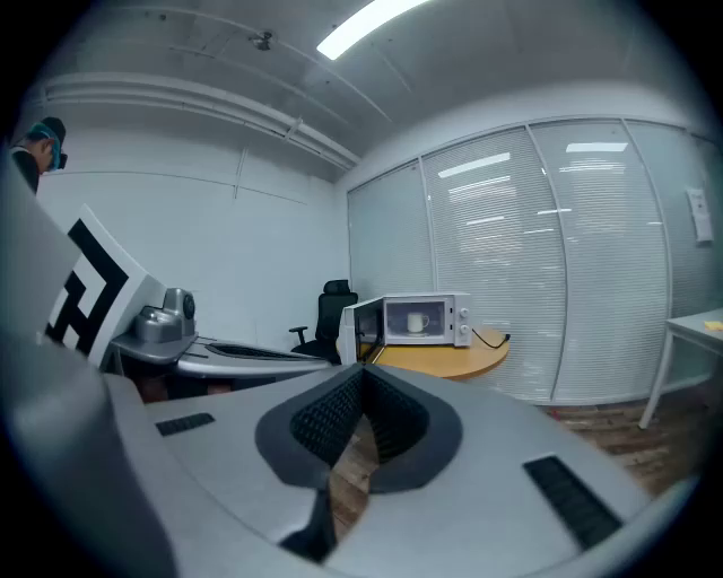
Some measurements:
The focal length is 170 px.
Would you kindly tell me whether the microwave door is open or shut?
The microwave door is open.

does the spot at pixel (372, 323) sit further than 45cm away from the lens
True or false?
true

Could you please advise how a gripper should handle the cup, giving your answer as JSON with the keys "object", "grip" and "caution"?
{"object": "white cup", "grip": "close the fingers gently around the sides and keep it upright", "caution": "avoid bumping the microwave walls or door, and move slowly in case it holds liquid"}

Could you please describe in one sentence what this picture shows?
A wide-angle view past a grey gripper with dark textured fingers shows a white microwave with a white cup inside on a round wooden table, with a black office chair, glass partitions and a person at the far left in the room.

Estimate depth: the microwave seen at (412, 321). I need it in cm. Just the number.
90.6

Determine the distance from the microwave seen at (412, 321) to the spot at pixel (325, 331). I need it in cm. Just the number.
133.4

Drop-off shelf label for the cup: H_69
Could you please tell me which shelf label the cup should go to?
Shelf label H_69.

